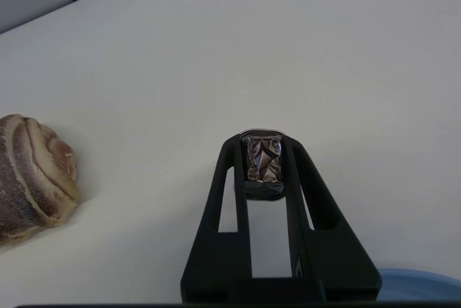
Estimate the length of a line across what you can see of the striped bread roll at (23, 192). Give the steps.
Actual size ≈ 7.3 cm
Edge pixels: (23, 116), (23, 241)
Size in the image = 241 − 116 = 125 px
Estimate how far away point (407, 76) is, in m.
0.175
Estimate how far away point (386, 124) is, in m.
0.171
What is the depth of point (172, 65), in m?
0.186
